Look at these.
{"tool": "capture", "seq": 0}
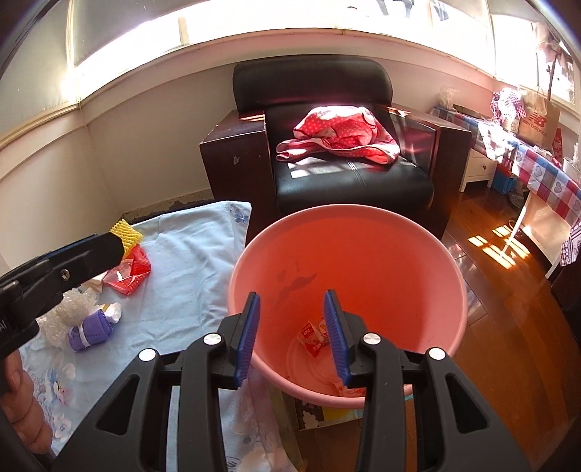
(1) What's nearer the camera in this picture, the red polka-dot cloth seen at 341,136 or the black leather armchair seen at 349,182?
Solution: The black leather armchair.
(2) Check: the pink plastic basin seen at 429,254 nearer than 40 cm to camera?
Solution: Yes.
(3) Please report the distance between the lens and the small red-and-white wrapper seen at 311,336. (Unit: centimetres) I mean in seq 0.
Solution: Approx. 32.8 cm.
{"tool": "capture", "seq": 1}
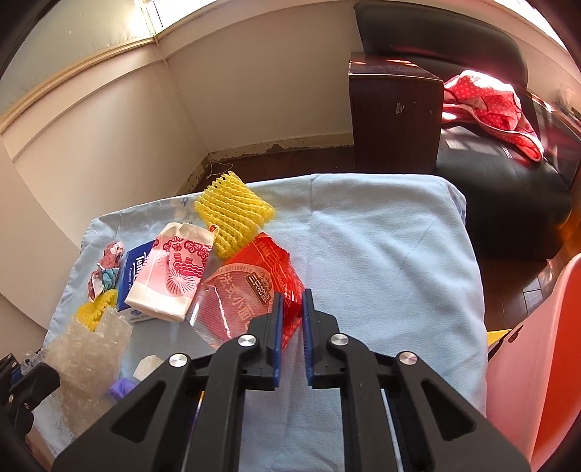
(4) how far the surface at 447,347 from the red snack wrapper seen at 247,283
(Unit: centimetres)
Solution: Approx. 13.1 cm.
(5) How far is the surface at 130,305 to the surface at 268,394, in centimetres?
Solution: Approx. 11.1 cm.
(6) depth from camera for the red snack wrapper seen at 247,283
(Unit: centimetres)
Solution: Approx. 13.3 cm.
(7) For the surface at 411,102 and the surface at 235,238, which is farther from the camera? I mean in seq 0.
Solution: The surface at 411,102.
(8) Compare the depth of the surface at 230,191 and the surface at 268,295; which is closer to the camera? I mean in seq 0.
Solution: The surface at 268,295.
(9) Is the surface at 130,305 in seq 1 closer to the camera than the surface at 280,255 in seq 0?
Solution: Yes.
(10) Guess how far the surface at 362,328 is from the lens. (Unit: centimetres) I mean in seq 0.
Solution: Approx. 8.9 cm.
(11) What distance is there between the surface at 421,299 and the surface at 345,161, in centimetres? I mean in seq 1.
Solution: Approx. 105.8 cm.
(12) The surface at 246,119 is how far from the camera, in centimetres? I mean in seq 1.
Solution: Approx. 112.4 cm.
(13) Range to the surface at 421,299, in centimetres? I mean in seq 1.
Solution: Approx. 12.7 cm.
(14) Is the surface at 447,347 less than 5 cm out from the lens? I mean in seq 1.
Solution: No.
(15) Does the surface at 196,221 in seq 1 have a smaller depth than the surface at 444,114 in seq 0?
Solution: Yes.
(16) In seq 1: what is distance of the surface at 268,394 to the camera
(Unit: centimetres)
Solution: Approx. 11.5 cm.
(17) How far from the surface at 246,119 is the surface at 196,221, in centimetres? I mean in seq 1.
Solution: Approx. 112.1 cm.
